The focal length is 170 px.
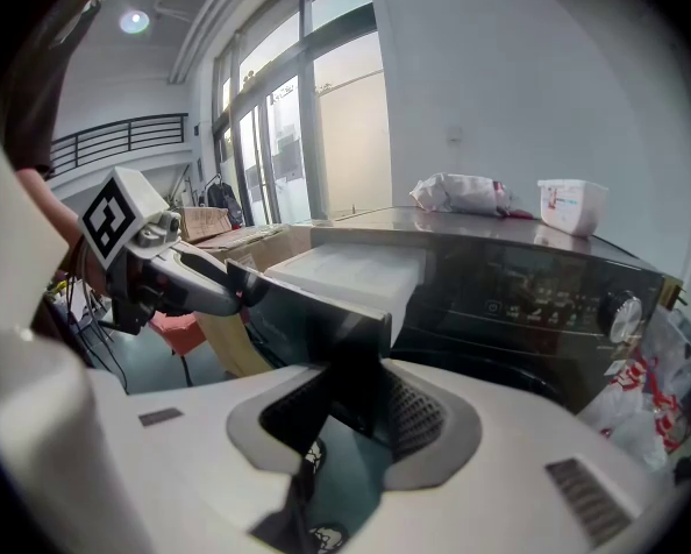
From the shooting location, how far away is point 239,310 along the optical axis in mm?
159

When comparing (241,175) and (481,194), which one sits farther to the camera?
(241,175)

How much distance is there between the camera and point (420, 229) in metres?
0.202

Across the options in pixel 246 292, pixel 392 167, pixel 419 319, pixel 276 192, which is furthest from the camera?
pixel 276 192

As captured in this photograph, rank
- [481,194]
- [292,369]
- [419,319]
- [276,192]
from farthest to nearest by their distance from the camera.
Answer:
[276,192] > [481,194] > [419,319] > [292,369]

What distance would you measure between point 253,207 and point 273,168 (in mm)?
814

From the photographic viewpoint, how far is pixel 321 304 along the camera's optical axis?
104mm

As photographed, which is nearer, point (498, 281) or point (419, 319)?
point (498, 281)

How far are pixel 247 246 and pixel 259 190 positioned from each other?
2123 mm

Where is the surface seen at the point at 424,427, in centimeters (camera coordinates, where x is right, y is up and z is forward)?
(3.4, -6.8, 6.0)

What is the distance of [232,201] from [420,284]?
294.4 centimetres

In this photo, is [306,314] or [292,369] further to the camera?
[306,314]

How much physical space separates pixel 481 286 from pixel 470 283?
1.3 centimetres

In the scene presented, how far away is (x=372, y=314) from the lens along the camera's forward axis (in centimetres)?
8.7

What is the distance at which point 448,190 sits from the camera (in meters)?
0.379

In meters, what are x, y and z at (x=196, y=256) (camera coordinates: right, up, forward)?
(-0.187, 0.025, 0.183)

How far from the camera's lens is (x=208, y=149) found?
248.6 centimetres

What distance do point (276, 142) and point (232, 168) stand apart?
1.397 m

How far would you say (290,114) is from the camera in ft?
4.872

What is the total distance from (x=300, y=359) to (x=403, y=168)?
112.8 centimetres

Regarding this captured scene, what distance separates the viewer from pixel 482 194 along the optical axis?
32.3 centimetres

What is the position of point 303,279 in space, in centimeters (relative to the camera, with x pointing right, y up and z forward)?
(-4.0, -0.3, 16.5)

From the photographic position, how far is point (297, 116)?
145.5cm
